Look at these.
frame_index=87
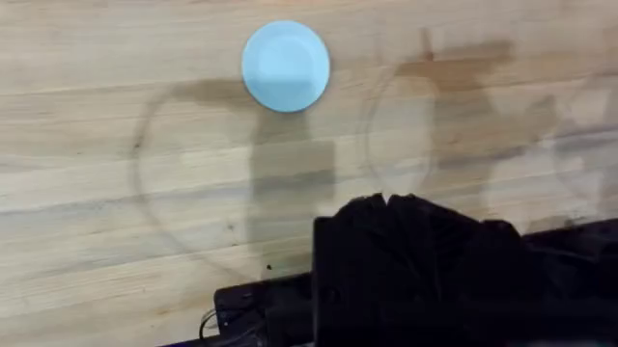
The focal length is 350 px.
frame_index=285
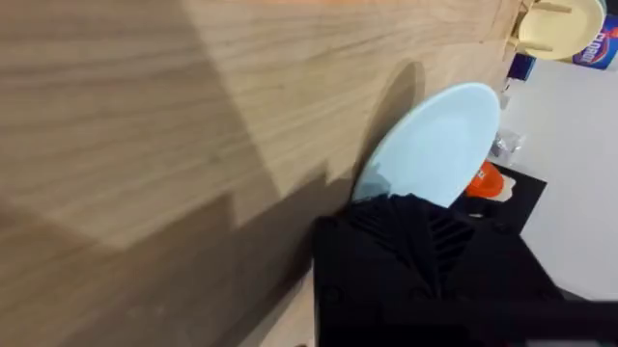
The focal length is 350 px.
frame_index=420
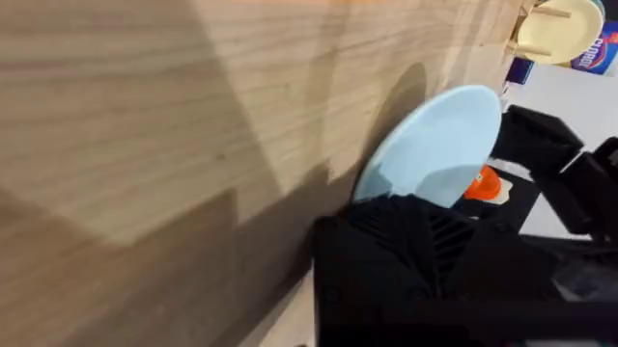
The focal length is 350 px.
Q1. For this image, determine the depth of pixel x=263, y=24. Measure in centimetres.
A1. 8.1

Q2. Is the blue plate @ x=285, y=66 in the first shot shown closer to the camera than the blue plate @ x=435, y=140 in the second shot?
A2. No.

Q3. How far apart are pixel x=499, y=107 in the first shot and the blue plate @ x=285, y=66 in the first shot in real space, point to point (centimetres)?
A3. 33.2

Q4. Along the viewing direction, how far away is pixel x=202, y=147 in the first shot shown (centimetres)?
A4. 46.6

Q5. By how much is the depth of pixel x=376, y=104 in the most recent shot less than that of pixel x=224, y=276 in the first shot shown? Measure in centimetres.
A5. 33.5

